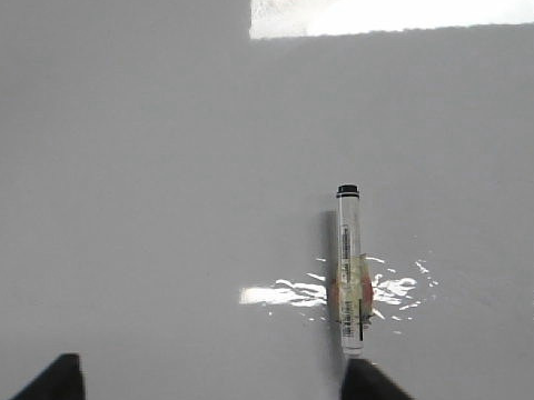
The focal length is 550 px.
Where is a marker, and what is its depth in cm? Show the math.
Location: (349, 275)
Edge pixels: (349, 184), (351, 356)
Span in pixels = sqrt((351 - 349)^2 + (356 - 184)^2) = 172 px
Physical span: about 11.6 cm
Distance from the camera = focal length * physical span / span in pixels = 550 * 11.6 / 172 = 37.1 cm
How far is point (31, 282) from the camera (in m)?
0.393
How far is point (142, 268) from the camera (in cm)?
39.6
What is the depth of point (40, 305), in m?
0.391
